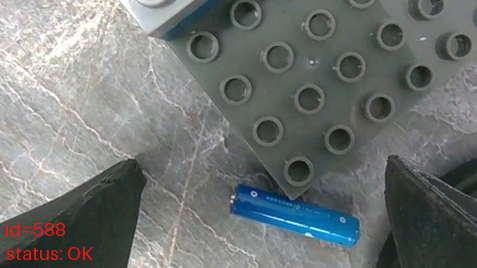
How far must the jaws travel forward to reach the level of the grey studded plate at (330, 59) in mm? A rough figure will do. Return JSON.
{"answer_mm": 25}
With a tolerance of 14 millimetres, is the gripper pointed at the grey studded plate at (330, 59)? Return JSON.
{"answer": false}
